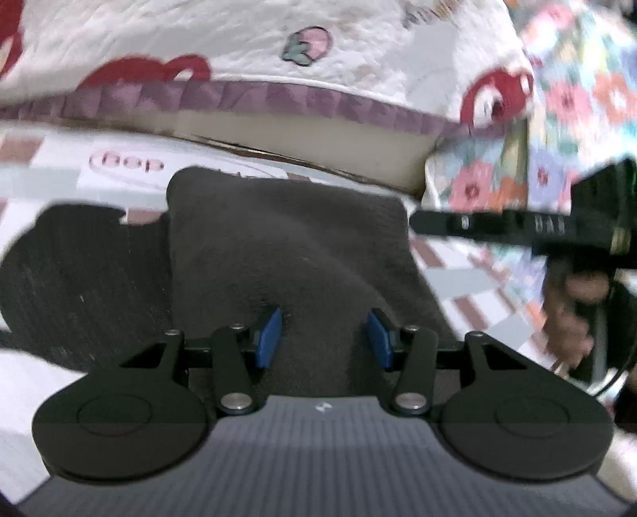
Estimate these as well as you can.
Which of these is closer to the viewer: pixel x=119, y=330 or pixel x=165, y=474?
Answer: pixel x=165, y=474
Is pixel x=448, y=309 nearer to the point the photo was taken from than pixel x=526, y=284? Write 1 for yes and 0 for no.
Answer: 1
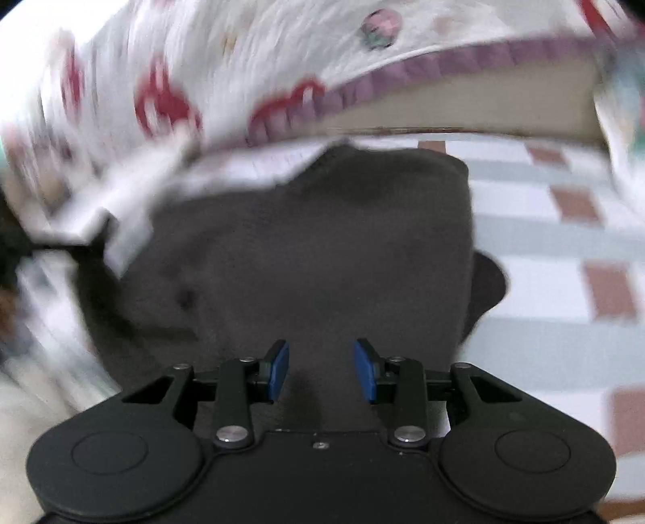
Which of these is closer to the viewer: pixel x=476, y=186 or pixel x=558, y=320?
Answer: pixel x=558, y=320
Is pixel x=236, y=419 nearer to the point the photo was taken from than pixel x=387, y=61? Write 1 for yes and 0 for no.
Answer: 1
